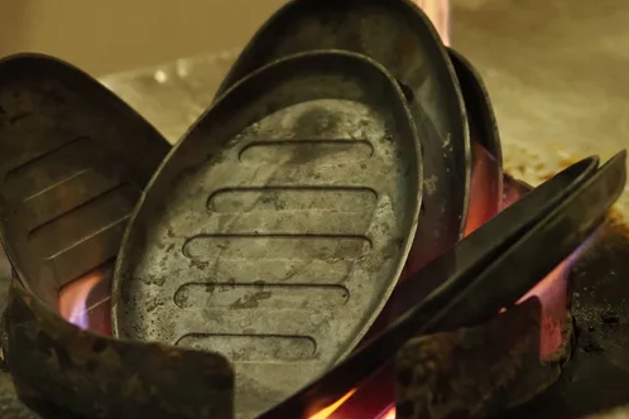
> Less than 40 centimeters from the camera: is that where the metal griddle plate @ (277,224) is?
No.
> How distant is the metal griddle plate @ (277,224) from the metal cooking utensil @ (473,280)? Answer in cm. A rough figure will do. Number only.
19
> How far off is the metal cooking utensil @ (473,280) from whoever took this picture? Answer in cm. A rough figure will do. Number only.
75
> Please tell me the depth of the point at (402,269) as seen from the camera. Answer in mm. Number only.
836
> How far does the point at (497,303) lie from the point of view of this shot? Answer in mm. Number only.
752
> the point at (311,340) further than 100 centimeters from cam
No.
